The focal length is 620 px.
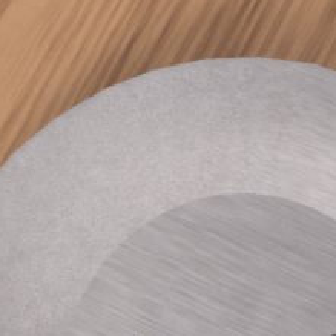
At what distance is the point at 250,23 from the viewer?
273 mm

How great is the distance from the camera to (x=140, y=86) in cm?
25.3

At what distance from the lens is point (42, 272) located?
26.3cm

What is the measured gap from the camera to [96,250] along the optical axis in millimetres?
265

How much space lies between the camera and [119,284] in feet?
0.861

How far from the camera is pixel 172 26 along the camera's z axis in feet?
0.918
